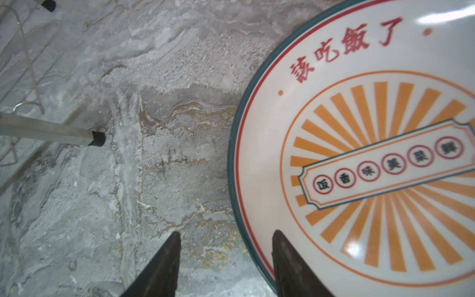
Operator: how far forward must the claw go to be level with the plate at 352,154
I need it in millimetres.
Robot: 40 mm.
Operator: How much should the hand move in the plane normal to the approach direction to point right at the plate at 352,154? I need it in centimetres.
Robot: Right 8.7 cm / up 3.1 cm.
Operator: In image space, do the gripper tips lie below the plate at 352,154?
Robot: Yes.
